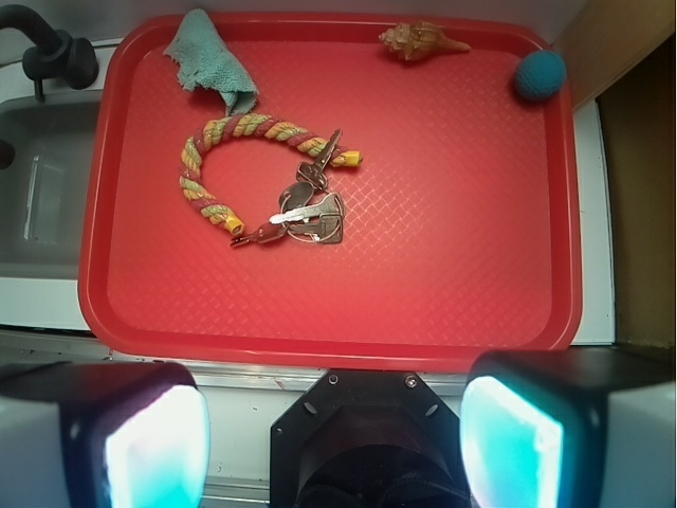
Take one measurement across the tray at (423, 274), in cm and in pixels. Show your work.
Real size ≈ 41.8 cm
Edge pixels: (91, 182), (576, 198)
Size in the image = √((576 - 91)² + (198 - 182)²) = 485 px
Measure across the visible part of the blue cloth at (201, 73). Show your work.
Real size ≈ 5.0 cm
Edge pixels: (182, 87), (230, 53)
Size in the image = √((230 - 182)² + (87 - 53)²) = 59 px
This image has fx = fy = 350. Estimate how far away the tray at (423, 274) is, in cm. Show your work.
Depth = focal length · real size / size in the image = 350 · 41.8 / 485 = 30.2 cm
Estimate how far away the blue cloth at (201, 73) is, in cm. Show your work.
Depth = focal length · real size / size in the image = 350 · 5.0 / 59 = 29.7 cm
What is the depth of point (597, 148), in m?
0.300
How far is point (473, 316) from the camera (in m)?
0.283
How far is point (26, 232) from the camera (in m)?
0.323
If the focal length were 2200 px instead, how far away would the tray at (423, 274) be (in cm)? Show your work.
Depth = focal length · real size / size in the image = 2200 · 41.8 / 485 = 189.6 cm
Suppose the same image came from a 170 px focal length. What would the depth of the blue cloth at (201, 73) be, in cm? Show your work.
Depth = focal length · real size / size in the image = 170 · 5.0 / 59 = 14.4 cm
